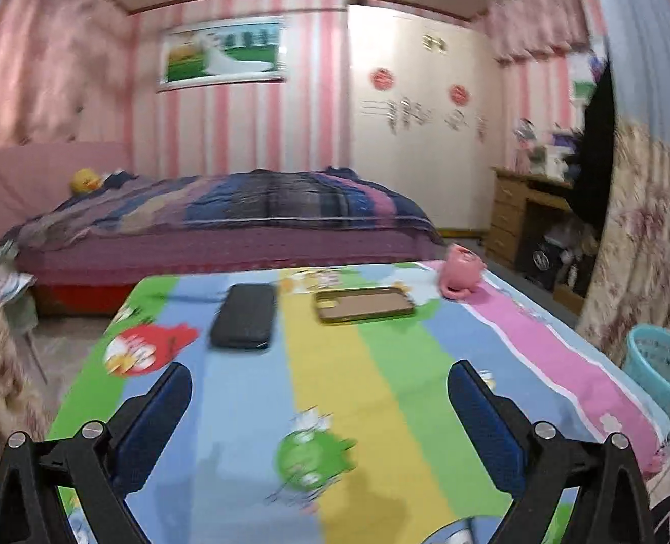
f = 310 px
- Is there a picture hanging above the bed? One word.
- Yes
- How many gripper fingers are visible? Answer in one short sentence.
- Two gripper fingers are visible.
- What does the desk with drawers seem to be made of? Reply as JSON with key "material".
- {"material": "wood"}
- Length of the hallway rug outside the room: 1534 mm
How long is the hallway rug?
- 1534 mm
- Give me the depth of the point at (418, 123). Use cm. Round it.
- 247 centimeters.
